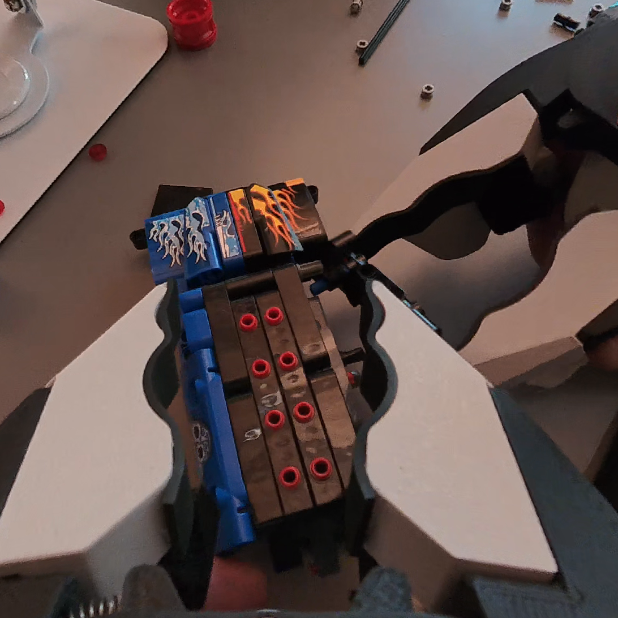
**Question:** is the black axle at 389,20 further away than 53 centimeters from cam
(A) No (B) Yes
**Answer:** A

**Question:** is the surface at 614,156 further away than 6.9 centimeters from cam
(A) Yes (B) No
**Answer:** A

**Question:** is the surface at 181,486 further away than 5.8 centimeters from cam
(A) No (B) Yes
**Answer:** B

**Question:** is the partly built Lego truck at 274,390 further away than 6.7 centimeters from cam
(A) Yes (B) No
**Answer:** A

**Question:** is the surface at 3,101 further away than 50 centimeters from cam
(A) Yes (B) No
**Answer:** B

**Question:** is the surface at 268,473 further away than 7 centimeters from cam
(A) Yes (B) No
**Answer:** A

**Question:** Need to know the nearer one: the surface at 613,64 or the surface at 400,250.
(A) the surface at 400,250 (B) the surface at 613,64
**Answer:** B

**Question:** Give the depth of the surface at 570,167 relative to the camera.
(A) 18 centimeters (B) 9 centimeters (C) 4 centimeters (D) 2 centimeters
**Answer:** A

